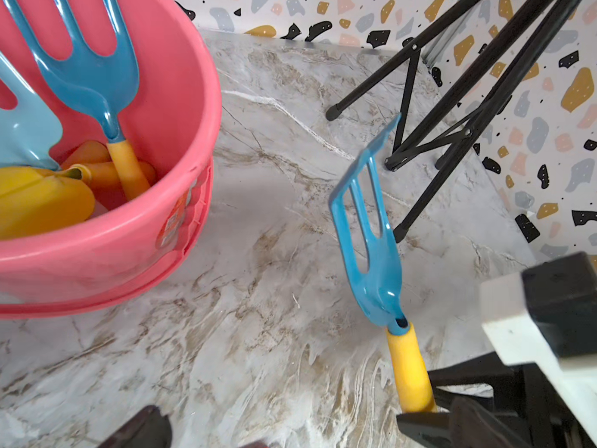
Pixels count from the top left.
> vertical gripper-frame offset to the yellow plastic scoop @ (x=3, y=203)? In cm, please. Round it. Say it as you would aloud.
Up four centimetres.
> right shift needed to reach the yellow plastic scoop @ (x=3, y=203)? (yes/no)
No.
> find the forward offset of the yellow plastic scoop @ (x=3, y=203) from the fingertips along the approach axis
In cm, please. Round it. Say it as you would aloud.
Nine centimetres.
